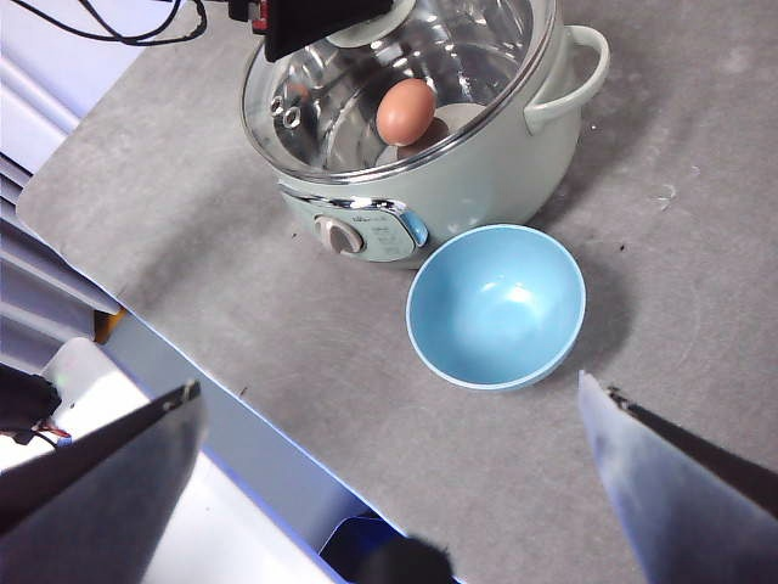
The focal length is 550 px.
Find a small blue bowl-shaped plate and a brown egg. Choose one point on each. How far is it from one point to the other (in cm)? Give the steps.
Small blue bowl-shaped plate: at (496, 304), depth ~ 41.4 cm
Brown egg: at (406, 111), depth ~ 43.0 cm
Gap across the image ~ 16.6 cm
Depth gap = 43.0 - 41.4 = 1.6 cm
Distance = sqrt(gap across the image**2 + depth gap**2) = sqrt(16.6**2 + 1.6**2) = 16.7 cm
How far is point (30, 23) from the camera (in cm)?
121.8
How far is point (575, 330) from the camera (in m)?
0.343
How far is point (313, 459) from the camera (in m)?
0.423
